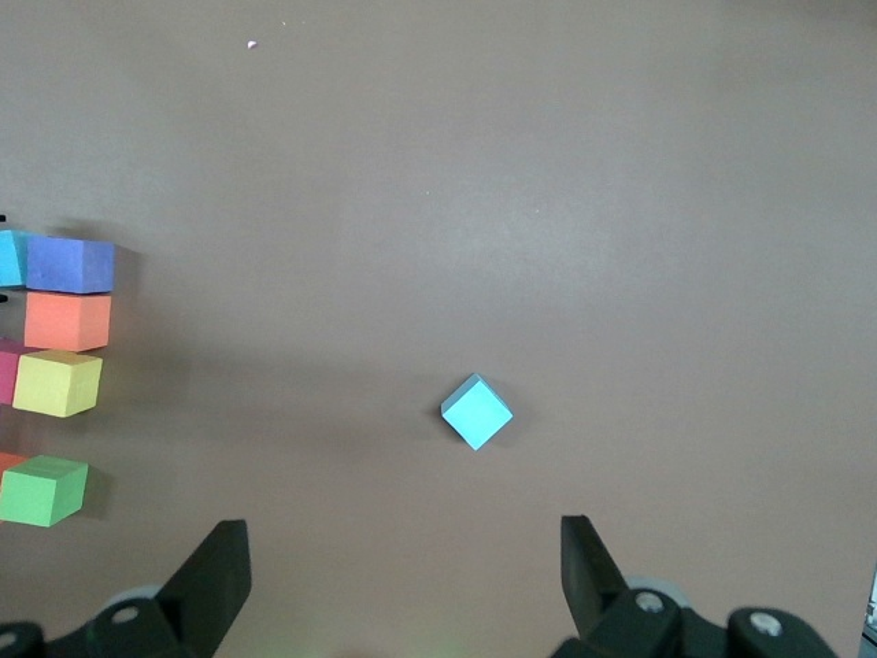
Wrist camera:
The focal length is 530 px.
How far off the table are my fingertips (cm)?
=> 50.3
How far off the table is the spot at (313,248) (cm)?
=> 0.0
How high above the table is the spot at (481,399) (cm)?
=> 5.8
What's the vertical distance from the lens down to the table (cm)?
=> 66.1
